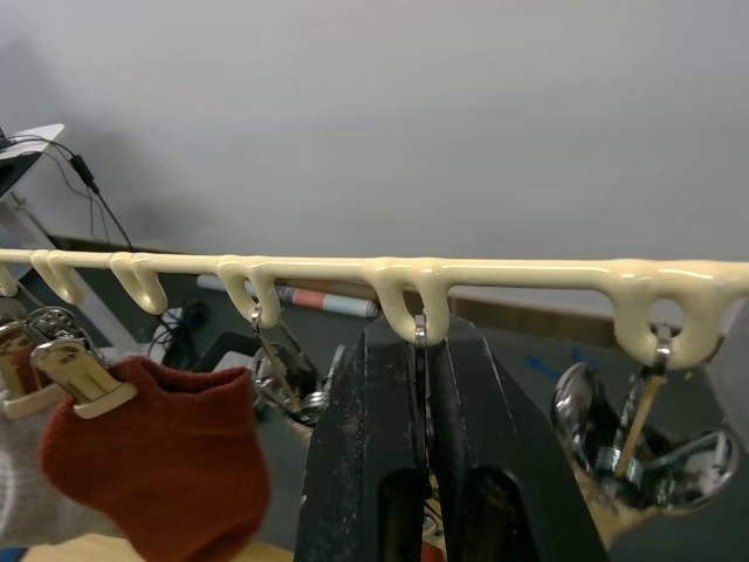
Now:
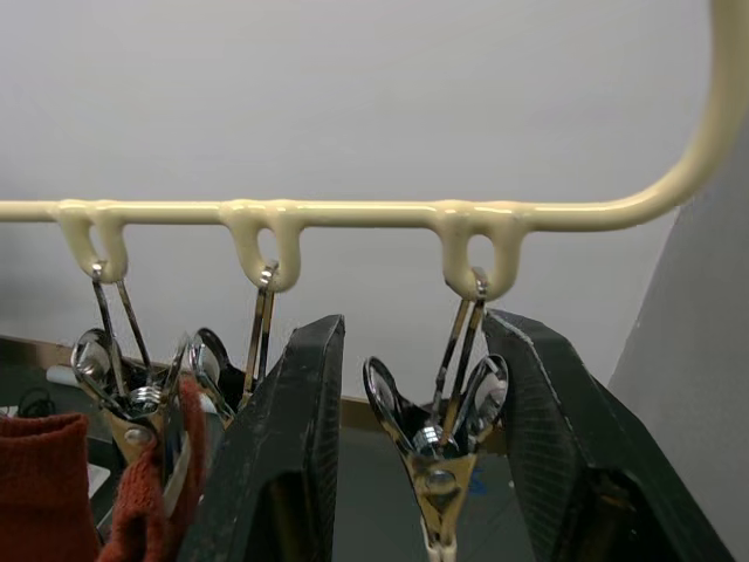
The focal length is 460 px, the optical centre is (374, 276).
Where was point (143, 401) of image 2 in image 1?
moved
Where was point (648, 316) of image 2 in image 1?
out of view
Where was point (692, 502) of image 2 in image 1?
on the gripper
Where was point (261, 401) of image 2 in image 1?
on the gripper
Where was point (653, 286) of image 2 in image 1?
out of view
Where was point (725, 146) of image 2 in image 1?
out of view
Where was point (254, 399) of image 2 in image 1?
on the gripper
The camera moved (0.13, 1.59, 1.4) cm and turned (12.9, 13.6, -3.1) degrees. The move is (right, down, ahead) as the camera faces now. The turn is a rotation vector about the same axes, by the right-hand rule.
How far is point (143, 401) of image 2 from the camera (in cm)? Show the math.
In image 1: it moved, so can't triangulate
Estimated depth ≈ 11.1 cm
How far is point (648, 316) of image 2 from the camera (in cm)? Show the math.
In image 1: out of view, so can't triangulate
Estimated depth ≈ 81.0 cm
